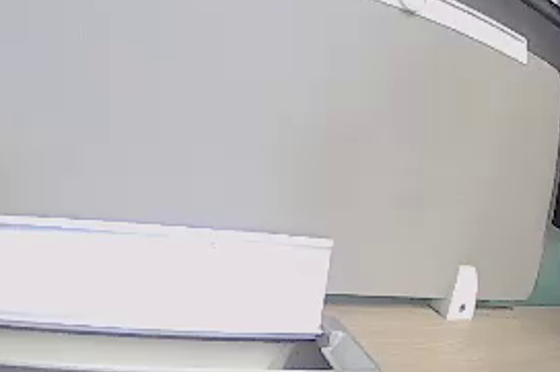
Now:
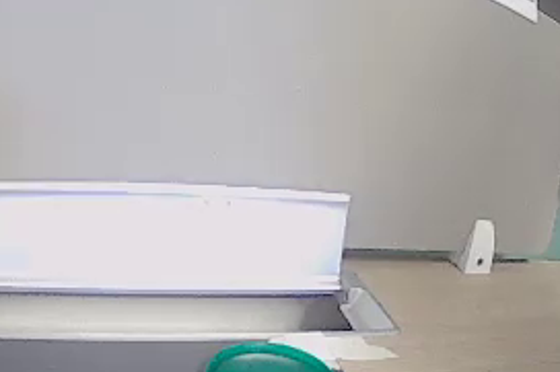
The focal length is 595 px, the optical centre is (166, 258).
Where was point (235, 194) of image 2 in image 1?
[221, 236]
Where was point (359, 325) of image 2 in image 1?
[339, 365]
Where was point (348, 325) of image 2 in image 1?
[329, 365]
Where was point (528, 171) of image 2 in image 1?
[512, 215]
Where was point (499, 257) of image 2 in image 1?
[481, 303]
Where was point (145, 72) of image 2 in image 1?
[137, 113]
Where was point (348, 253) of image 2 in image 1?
[330, 299]
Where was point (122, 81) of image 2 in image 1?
[115, 120]
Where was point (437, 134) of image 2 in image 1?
[421, 179]
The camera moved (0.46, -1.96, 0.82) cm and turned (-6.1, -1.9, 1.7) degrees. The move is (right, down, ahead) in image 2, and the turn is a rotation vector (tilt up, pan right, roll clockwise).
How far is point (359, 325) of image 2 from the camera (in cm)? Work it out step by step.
In image 1: (339, 365)
Lens distortion: too large to triangulate
Depth by eye ≈ 46.3 cm
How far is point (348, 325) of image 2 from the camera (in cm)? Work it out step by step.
In image 1: (329, 365)
Lens distortion: too large to triangulate
Depth by eye ≈ 48.0 cm
